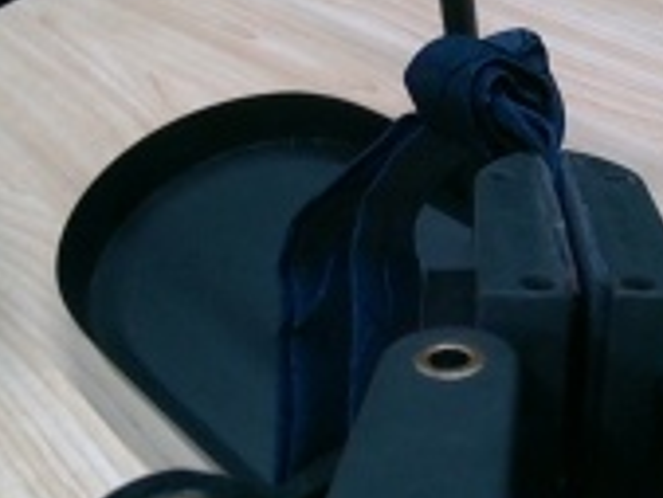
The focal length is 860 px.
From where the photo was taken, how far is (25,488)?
33.2 cm

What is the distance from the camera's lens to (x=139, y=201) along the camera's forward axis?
0.419 metres

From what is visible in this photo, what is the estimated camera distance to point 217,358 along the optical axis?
1.146 feet

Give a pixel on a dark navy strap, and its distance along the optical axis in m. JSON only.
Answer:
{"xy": [484, 88], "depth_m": 0.132}

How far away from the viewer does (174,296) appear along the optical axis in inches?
14.86

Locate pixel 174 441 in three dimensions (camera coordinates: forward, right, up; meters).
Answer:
(0.330, -0.055, -0.070)

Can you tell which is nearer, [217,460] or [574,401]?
[574,401]

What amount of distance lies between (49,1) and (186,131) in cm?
22.8

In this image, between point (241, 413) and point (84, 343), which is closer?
point (241, 413)

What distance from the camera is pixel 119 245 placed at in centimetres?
40.6

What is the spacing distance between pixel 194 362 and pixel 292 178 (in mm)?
104

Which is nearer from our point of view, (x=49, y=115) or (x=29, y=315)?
(x=29, y=315)

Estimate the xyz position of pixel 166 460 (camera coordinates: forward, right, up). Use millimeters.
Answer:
(325, -57, -75)

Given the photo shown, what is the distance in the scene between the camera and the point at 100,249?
40.3cm

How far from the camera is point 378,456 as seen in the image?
6.2 cm

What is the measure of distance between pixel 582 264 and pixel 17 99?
0.478m

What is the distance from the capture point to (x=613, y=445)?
7.8cm

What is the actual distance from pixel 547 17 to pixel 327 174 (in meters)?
0.166
